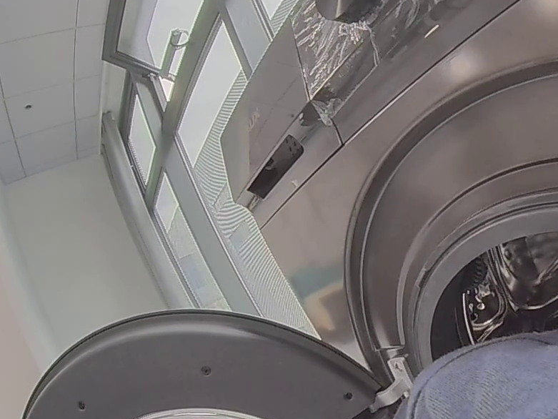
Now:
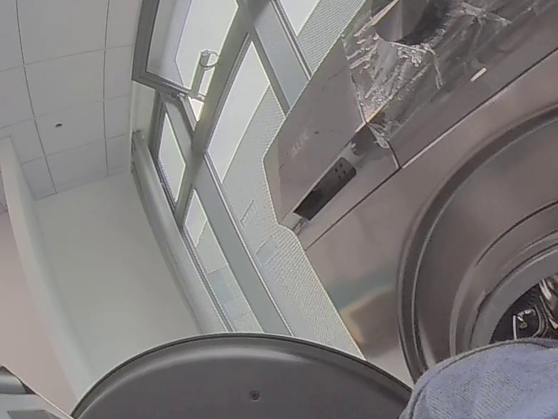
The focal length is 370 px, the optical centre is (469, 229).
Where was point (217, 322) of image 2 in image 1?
[189, 306]
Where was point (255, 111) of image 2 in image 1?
[228, 92]
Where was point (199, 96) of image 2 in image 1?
[170, 76]
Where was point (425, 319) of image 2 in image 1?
[374, 297]
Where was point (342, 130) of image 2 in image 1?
[290, 107]
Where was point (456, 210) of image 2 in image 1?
[397, 187]
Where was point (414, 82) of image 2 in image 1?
[353, 60]
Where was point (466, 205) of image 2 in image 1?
[407, 181]
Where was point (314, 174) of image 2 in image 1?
[265, 151]
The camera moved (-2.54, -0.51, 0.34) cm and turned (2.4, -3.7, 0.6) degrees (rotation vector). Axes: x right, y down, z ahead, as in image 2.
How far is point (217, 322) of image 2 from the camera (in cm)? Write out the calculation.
Match in image 1: (189, 306)
Lens distortion: too large to triangulate
Estimated depth: about 305.9 cm
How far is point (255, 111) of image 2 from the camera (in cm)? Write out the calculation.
Match in image 1: (228, 92)
Lens distortion: too large to triangulate
Estimated depth: about 175.4 cm
